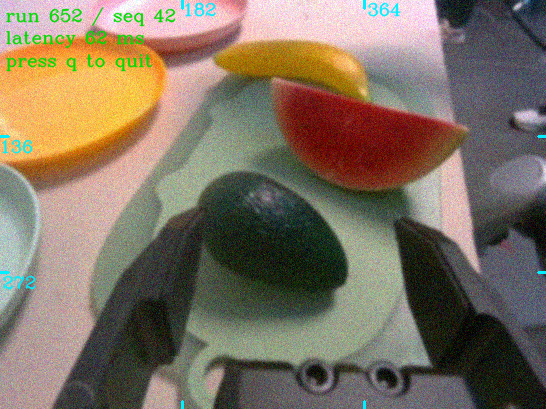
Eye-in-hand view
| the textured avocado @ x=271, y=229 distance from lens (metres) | 0.160 |
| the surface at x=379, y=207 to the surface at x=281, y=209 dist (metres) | 0.100 |
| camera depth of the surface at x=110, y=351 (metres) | 0.066 |
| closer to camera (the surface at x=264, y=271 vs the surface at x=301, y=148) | surface at x=264, y=271 |
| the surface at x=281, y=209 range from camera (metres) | 0.165 |
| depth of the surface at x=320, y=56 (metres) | 0.318 |
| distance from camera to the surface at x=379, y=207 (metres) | 0.236 |
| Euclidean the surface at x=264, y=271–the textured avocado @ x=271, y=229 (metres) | 0.022 |
